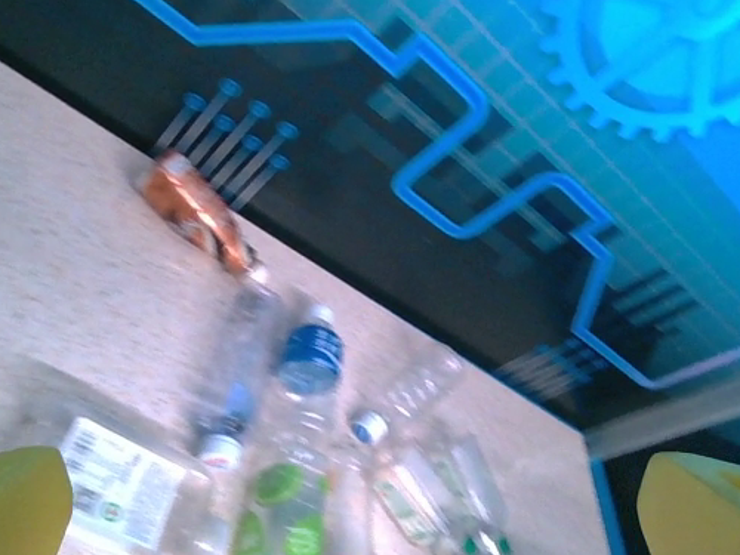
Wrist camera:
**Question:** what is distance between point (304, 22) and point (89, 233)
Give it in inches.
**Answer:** 11.0 inches

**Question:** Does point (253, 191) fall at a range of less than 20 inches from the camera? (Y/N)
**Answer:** N

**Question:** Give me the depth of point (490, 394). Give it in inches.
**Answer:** 34.8 inches

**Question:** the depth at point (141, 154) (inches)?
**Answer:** 24.2 inches

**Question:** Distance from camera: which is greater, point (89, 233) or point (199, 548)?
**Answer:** point (89, 233)

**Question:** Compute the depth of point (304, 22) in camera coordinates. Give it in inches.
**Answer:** 20.8 inches

